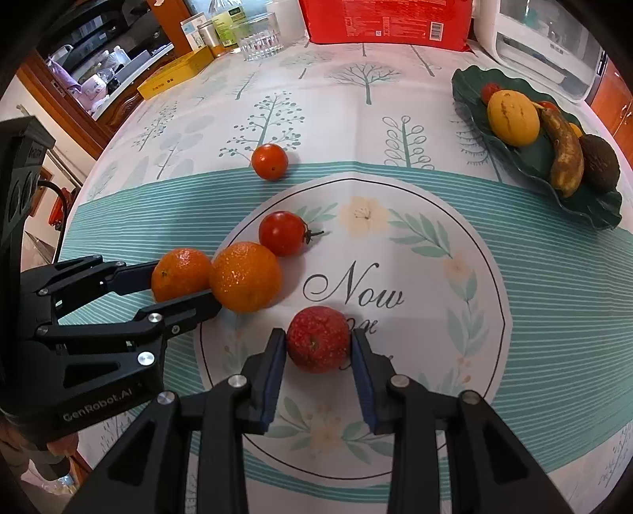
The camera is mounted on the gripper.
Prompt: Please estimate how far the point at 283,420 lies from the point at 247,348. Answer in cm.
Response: 4.9 cm

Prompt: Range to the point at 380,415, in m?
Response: 0.065 m

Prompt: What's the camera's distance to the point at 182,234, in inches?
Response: 6.9 in

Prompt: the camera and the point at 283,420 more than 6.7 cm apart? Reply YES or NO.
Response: YES

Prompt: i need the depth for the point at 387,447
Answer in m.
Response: 0.104 m

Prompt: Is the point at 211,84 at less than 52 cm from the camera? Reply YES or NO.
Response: YES

